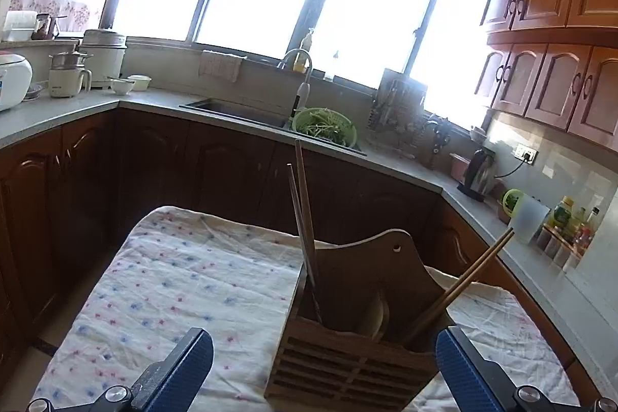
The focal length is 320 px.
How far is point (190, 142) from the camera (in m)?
1.123
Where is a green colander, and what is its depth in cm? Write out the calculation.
Pixel: (324, 124)
Edges: (295, 115), (356, 134)
Size in the image = √((356 − 295)² + (134 − 115)²) = 64 px
Physical size ≈ 29.8 cm
Depth = focal length × physical size / size in the image = 320 × 29.8 / 64 = 149.0 cm
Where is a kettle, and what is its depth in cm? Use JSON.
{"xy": [477, 172], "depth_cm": 128.6}
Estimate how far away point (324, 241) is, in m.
1.371
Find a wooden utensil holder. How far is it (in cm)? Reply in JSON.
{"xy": [357, 358], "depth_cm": 25.0}
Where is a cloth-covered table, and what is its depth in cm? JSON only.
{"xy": [183, 277], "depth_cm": 39.5}
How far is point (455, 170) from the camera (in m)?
1.596
